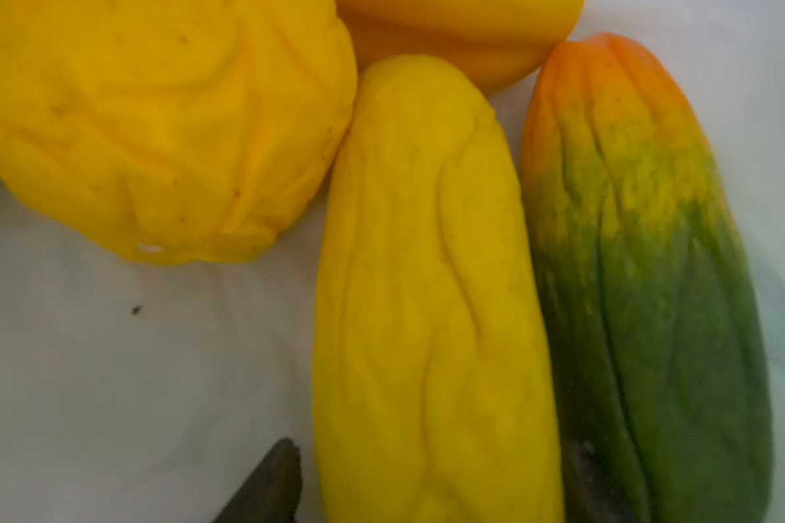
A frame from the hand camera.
Q: I need to line up with the long yellow fruit. How far sideways?
A: 0.3 cm to the right
Q: Looking at this photo, what's the depth of the long yellow fruit?
A: 7.5 cm
